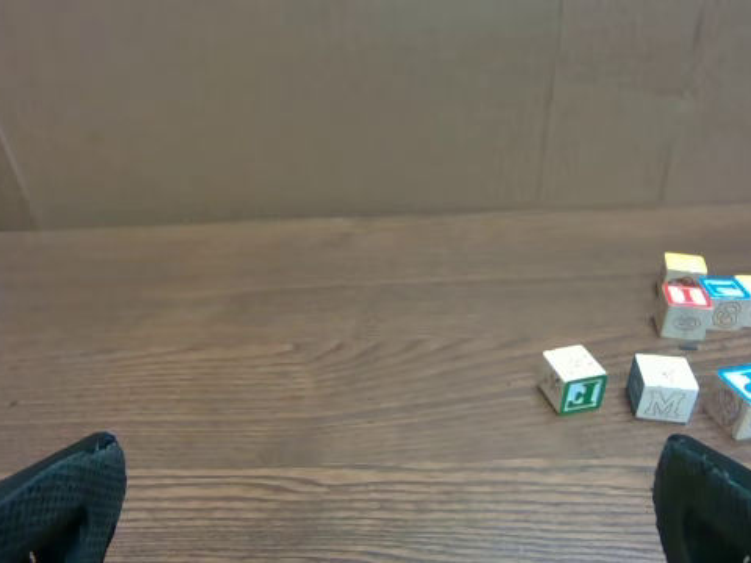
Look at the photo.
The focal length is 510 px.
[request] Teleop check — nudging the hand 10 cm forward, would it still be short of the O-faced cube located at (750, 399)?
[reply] yes
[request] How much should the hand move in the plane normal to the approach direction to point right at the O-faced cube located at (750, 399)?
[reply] 21.0 cm right / 11.3 cm down
